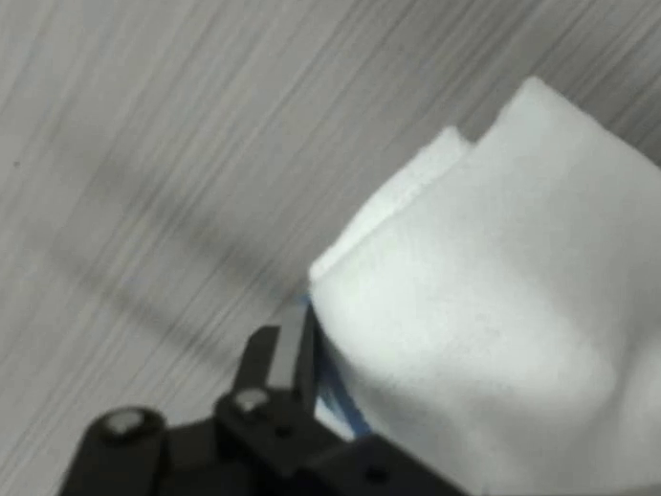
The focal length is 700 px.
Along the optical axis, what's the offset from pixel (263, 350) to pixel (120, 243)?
4.3 centimetres

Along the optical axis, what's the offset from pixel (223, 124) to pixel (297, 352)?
-3.0 centimetres

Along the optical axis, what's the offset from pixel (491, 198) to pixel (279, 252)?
3.2 centimetres

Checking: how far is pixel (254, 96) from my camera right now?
15.9 centimetres

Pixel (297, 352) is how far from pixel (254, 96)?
6.1 centimetres

